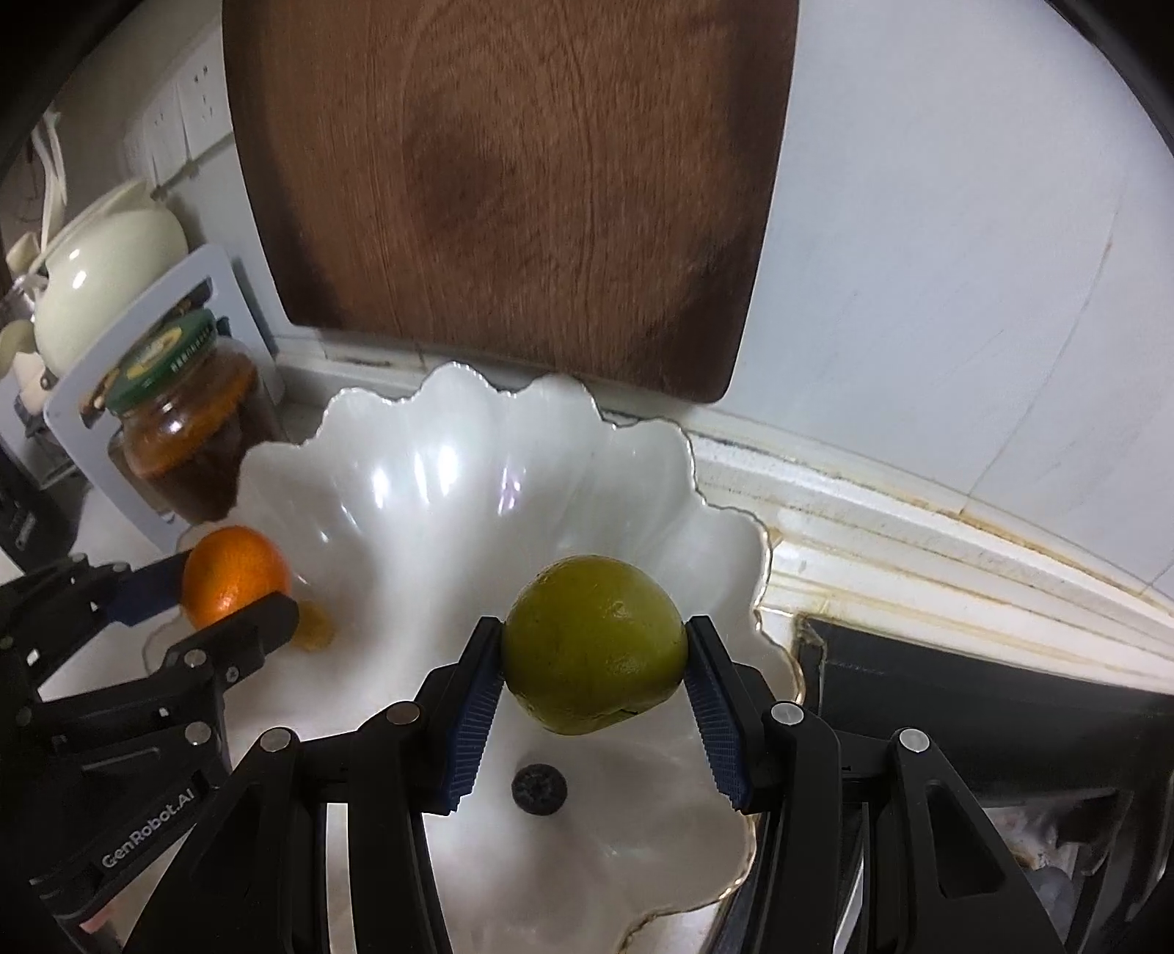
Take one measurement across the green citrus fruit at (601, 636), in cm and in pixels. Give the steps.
Actual size ~ 4.4 cm
Edges: (504, 677), (675, 606)
Size in pixels = sqrt((675 - 504)**2 + (677 - 606)**2) = 185 px
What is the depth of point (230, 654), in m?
0.093
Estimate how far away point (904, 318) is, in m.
0.142
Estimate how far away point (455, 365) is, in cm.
22.7
